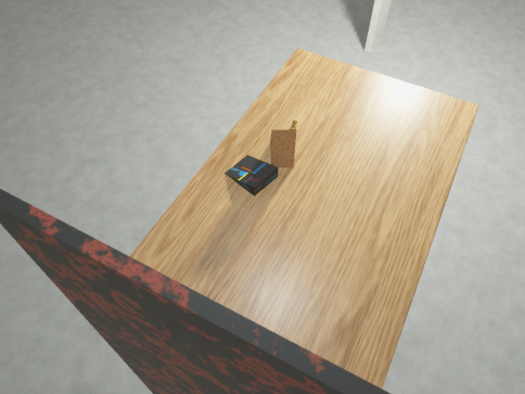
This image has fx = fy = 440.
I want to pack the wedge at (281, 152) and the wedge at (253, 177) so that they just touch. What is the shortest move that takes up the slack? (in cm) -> about 0.9 centimeters
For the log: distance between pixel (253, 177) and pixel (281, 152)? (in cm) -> about 8.6 centimeters
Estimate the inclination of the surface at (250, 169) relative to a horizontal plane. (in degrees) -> about 19°
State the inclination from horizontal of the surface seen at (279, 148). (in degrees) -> about 90°
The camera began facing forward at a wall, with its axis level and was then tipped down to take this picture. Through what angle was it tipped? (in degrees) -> about 54°
